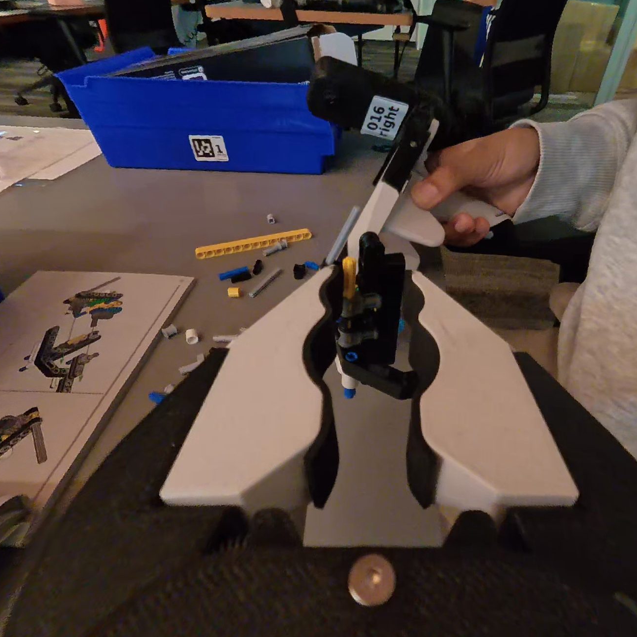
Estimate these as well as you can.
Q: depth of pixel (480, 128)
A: 155.3 centimeters
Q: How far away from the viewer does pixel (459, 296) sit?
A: 125.2 centimeters
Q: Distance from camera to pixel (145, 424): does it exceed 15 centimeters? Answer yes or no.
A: no
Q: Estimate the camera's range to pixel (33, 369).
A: 27.4 centimeters
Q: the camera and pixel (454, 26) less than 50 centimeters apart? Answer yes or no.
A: no
